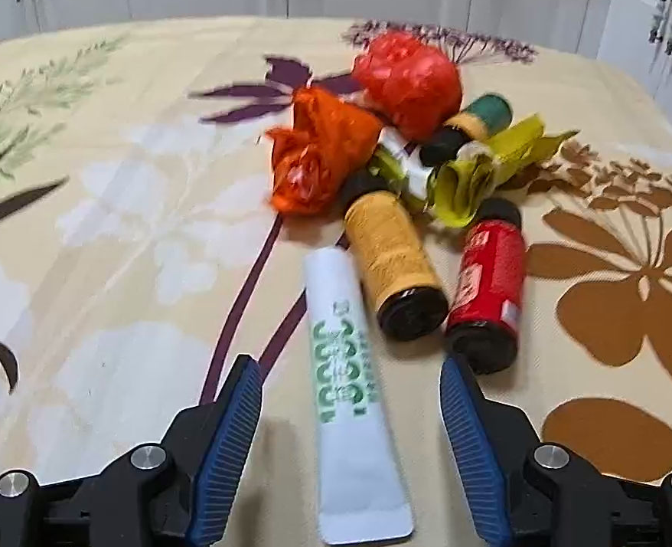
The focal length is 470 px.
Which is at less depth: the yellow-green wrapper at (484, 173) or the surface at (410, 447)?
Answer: The surface at (410, 447).
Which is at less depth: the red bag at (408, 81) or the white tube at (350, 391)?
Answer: The white tube.
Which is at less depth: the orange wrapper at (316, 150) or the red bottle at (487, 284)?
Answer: The red bottle.
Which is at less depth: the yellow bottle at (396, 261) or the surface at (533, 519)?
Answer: The surface at (533, 519).
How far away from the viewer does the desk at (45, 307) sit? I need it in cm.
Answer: 16.2 centimetres.
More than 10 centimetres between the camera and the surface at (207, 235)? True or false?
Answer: True.
